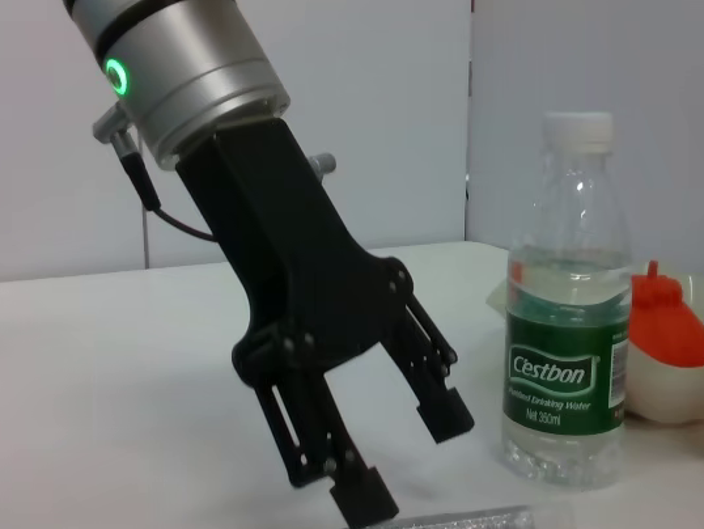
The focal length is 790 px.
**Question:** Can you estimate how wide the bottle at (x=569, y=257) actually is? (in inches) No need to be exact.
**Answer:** 2

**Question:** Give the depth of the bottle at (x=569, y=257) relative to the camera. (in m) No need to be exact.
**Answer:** 0.36

